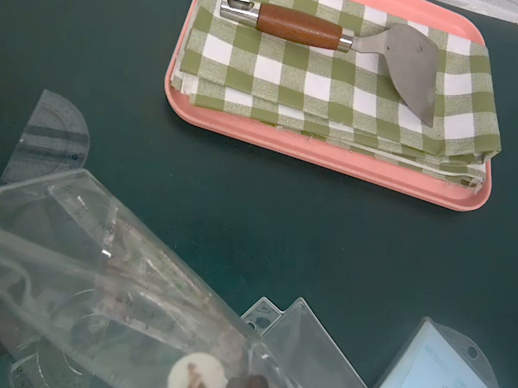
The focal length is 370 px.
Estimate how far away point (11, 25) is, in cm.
30.8
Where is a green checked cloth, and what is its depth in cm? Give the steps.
Pixel: (322, 94)
Edges: (192, 23), (498, 128)
Apparent size = sqrt((498 - 192)^2 + (128 - 23)^2) = 324 px
True size: about 29.9 cm
Depth = focal length * true size / apparent size = 370 * 29.9 / 324 = 34.1 cm
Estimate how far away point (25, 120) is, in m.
0.28
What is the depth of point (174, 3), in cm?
35.5
